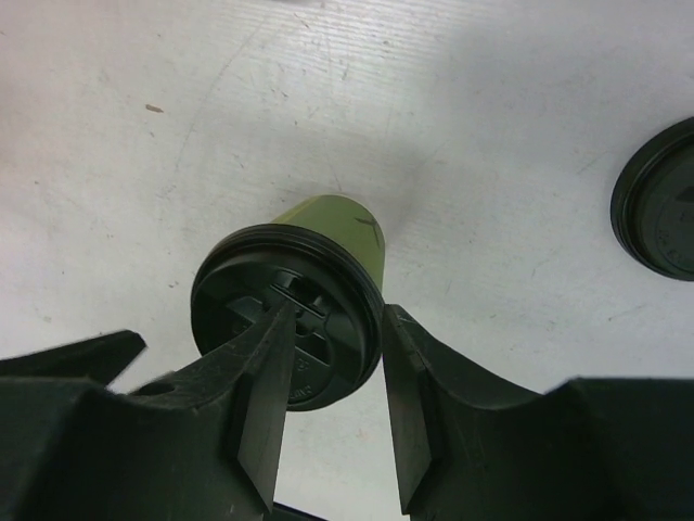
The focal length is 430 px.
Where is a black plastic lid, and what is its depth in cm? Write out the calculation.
Location: (264, 265)
Endpoints: (207, 258), (374, 366)
Span in pixels = √((374 - 207)² + (366 - 258)²) = 199 px
True span ≈ 8.2 cm
Distance = focal length × true span / span in pixels = 430 × 8.2 / 199 = 17.7 cm
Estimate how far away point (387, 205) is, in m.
0.269
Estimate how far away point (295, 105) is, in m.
0.255
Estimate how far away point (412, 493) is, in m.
0.086
